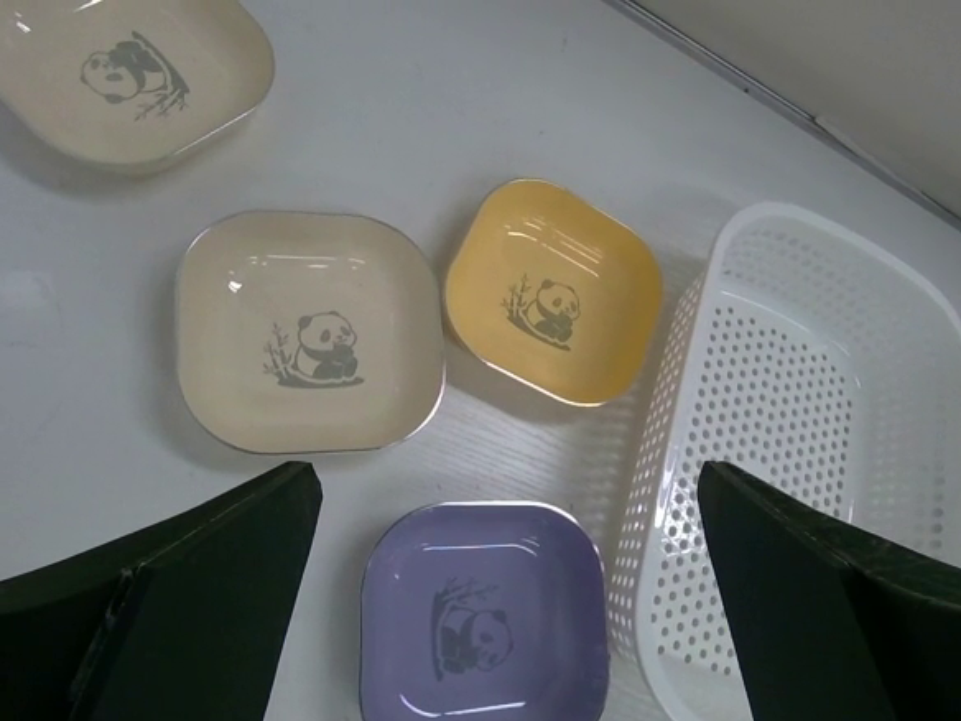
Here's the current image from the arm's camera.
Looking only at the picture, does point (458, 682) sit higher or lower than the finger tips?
lower
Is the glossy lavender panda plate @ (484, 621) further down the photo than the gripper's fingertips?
yes
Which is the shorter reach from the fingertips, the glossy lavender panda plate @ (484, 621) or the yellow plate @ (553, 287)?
the glossy lavender panda plate
